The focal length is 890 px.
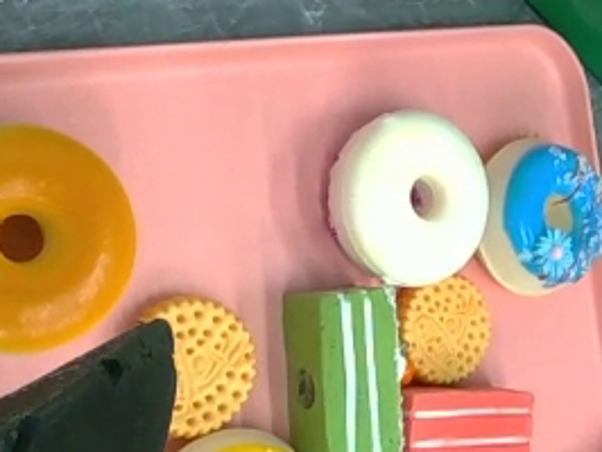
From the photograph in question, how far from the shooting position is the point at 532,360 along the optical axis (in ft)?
1.32

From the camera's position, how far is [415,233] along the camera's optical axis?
335 mm

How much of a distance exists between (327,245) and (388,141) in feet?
0.16

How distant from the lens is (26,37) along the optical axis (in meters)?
0.30

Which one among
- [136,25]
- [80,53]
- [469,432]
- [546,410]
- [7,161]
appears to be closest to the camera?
[7,161]

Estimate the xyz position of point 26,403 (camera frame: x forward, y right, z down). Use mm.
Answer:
(112, -32, 21)

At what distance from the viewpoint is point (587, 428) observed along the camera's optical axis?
421 mm

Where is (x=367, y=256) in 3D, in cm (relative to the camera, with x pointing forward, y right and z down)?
(33.3, 2.5, 1.1)

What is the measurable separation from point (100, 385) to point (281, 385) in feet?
0.72

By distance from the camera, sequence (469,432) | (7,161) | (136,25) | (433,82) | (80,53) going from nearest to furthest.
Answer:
(7,161) → (80,53) → (136,25) → (469,432) → (433,82)

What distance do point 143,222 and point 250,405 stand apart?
0.08 meters

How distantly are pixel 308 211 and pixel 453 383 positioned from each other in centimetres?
9.9

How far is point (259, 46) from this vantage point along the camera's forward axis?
33.0 centimetres

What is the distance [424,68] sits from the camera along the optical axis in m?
0.38

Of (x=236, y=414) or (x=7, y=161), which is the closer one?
(x=7, y=161)

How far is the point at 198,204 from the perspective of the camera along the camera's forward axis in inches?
12.86

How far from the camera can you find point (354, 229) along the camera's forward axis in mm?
330

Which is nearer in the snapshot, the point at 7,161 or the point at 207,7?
the point at 7,161

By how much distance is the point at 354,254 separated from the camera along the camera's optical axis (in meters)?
0.34

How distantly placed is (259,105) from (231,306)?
76 mm

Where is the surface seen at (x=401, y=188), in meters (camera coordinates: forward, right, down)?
(0.334, 0.038, -0.014)

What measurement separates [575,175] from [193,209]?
6.55 inches
